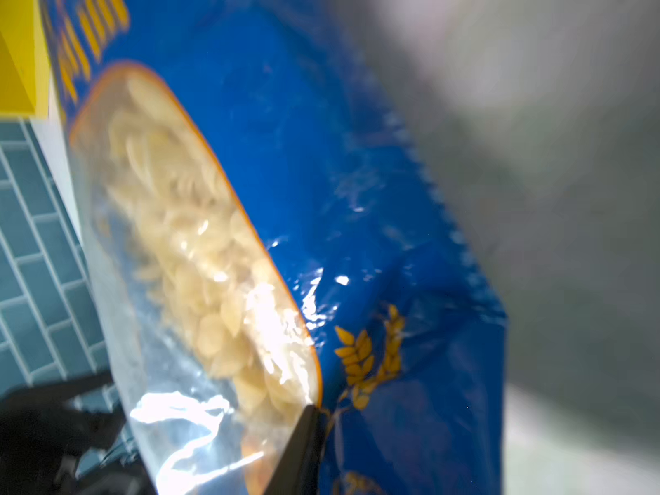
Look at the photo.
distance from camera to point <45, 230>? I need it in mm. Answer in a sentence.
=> The camera sees point <45, 230> at a depth of 575mm.
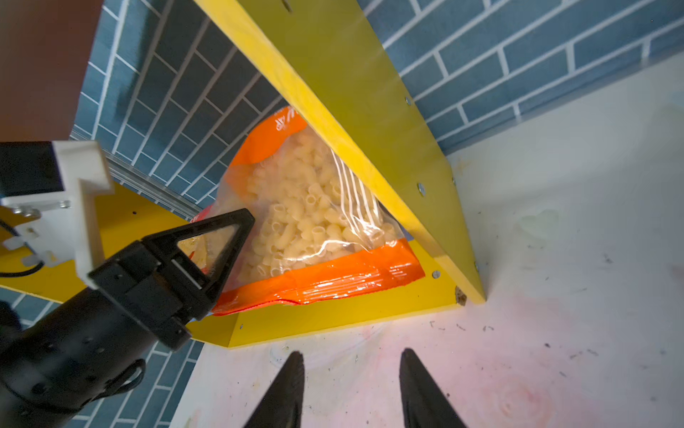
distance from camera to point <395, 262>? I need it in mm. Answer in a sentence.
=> The camera sees point <395, 262> at a depth of 150mm.
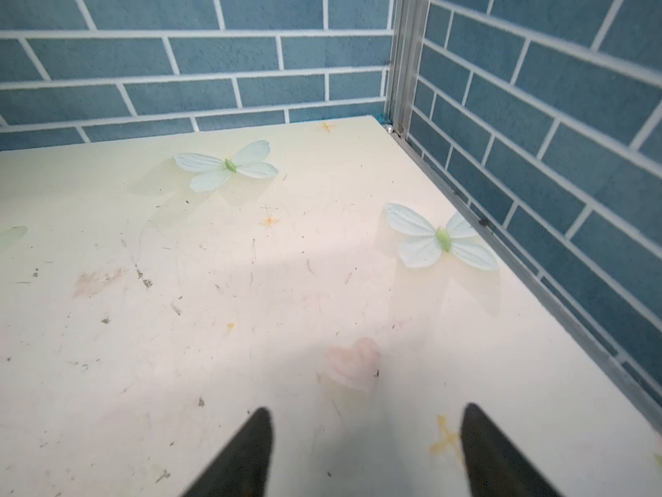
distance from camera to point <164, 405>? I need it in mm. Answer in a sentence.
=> The camera sees point <164, 405> at a depth of 166mm.
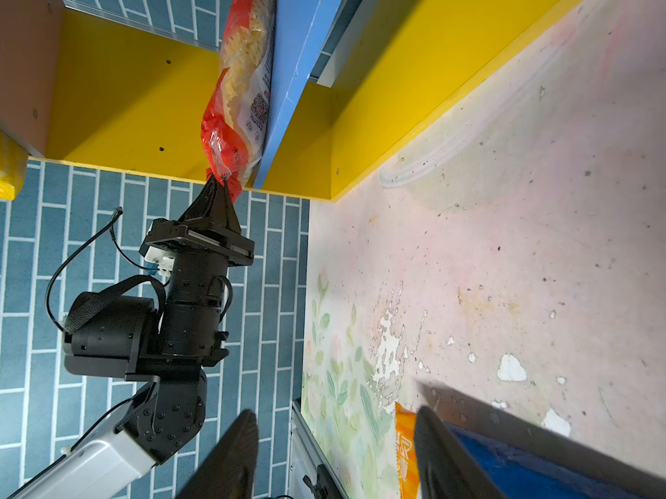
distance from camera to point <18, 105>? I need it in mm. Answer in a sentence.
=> The camera sees point <18, 105> at a depth of 309mm.
